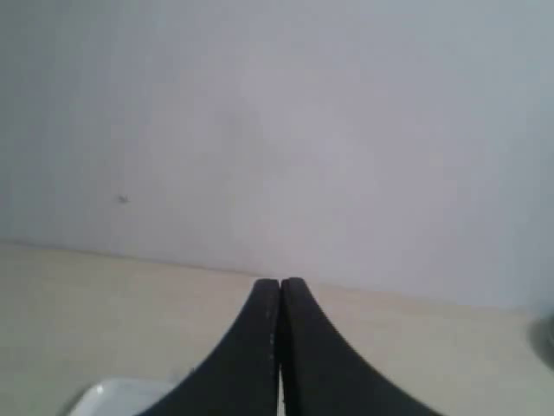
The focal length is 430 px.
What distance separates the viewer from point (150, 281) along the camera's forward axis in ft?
2.392

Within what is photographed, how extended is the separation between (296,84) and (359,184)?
17.7 cm

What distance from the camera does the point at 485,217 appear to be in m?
0.624

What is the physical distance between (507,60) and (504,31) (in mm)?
36

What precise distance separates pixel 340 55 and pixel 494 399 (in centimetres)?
46.6

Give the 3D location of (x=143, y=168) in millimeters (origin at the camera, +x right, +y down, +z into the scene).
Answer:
(-228, -38, 734)

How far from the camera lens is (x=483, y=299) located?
67.2 centimetres

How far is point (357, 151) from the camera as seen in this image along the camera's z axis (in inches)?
24.96

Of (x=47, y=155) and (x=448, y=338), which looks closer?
(x=448, y=338)

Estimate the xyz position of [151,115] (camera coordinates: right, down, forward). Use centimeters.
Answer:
(-20.2, -12.3, 69.8)

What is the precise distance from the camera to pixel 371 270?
0.700 metres

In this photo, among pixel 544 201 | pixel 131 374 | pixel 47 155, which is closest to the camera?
pixel 131 374

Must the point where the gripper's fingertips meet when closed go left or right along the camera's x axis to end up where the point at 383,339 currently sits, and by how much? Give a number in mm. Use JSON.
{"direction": "right", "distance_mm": 147}

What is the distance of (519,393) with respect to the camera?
50.1cm

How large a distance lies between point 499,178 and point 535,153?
5.4 centimetres

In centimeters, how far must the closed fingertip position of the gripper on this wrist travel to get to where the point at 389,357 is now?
49.4

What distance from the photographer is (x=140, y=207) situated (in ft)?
2.501

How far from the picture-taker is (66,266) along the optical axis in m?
0.769

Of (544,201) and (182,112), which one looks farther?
(182,112)

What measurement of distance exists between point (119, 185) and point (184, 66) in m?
0.250

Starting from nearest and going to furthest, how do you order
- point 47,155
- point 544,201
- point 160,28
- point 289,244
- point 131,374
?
point 131,374 → point 544,201 → point 160,28 → point 289,244 → point 47,155

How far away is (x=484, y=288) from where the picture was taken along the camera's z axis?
2.181 feet

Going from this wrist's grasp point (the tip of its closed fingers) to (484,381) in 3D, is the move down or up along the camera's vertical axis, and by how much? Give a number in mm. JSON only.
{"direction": "down", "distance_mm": 196}

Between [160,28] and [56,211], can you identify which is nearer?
[160,28]

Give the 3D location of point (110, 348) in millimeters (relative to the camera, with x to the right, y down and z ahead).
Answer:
(-215, 205, 559)

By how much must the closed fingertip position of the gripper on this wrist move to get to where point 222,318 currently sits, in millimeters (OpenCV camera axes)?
(-80, 154, 511)

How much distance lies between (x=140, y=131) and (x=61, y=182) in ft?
0.662
